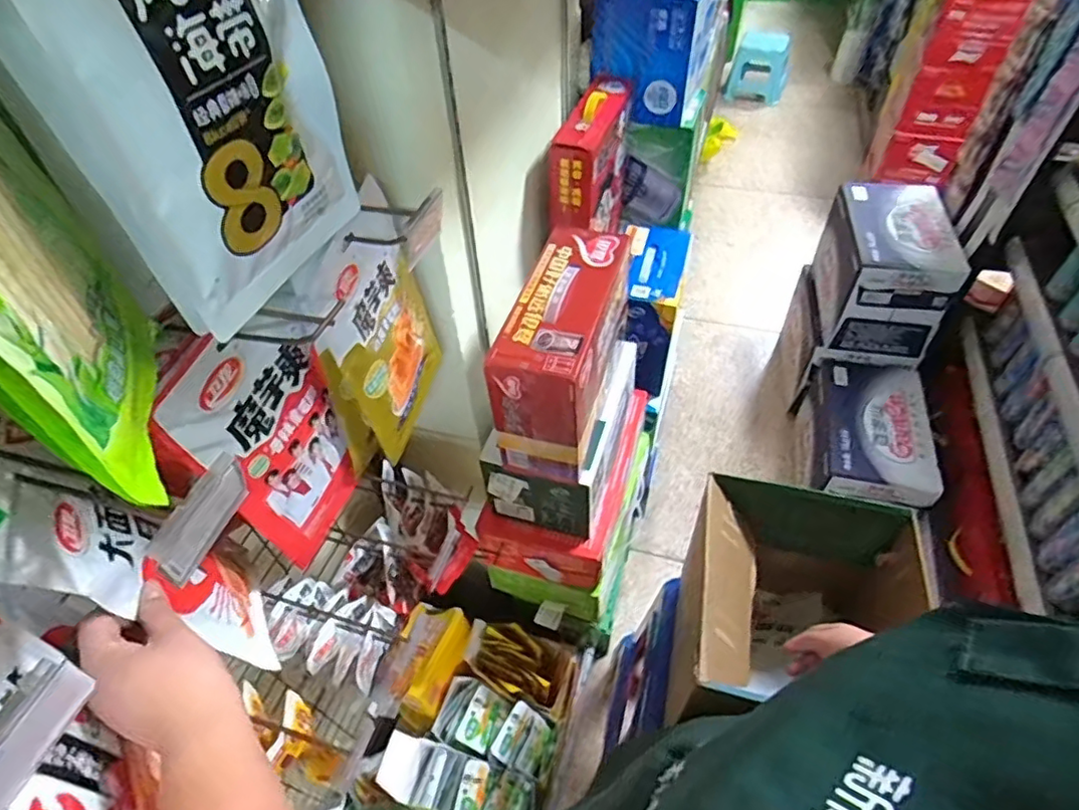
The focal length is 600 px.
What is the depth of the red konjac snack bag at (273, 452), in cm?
51.6
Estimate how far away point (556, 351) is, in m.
0.721
